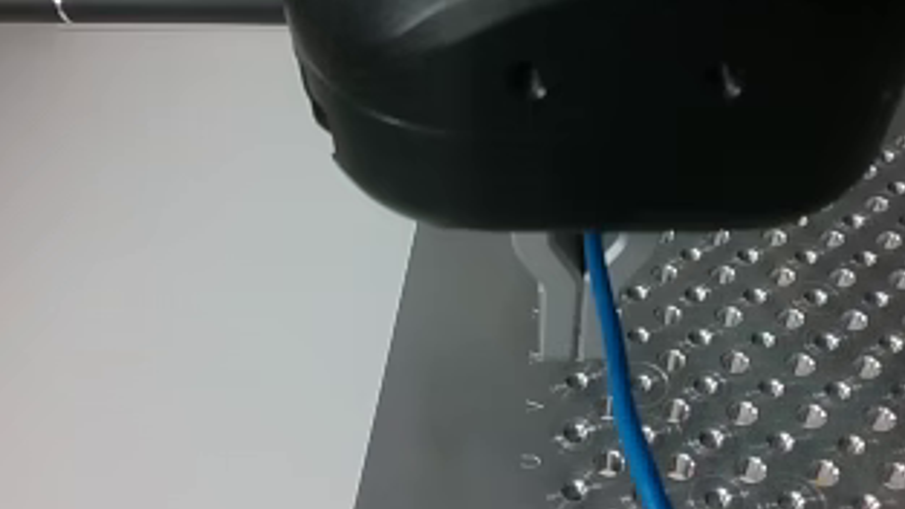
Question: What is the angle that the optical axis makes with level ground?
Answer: ~41 deg

